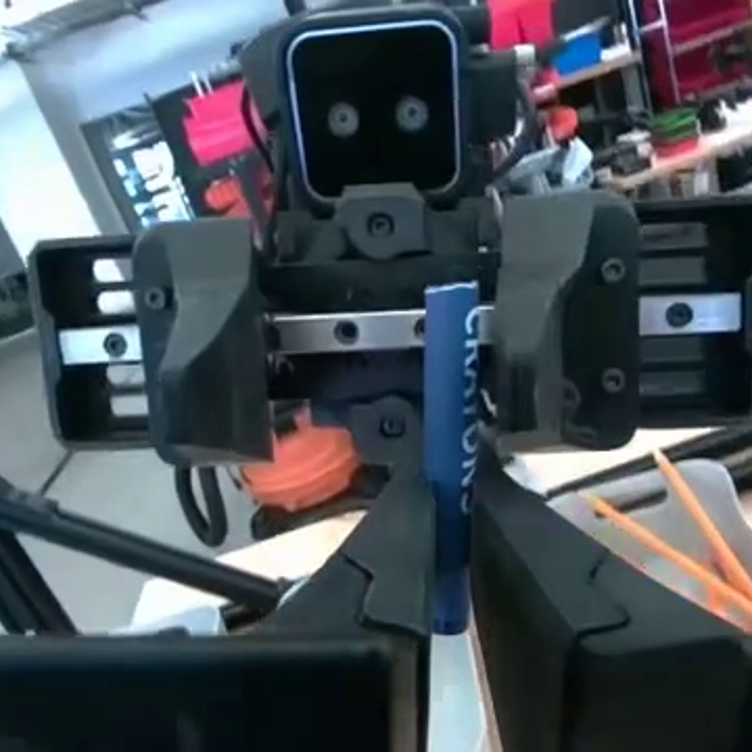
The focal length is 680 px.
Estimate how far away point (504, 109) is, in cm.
17.7
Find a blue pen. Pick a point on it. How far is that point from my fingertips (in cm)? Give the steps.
Where the fingertips would meet: pixel (444, 495), depth ≈ 10.9 cm
Blue pen: pixel (452, 301), depth ≈ 9.6 cm
Forward = object depth − fingertip depth = 9.6 − 10.9 = -1.3 cm
Right of the fingertips ≈ 0.0 cm
Down from the fingertips ≈ -3.0 cm
Total distance = √(forward² + right² + down²) = √((-1.3)² + 0.0² + (-3.0)²) = 3.3 cm
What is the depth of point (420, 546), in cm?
7.6
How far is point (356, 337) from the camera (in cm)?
17.2
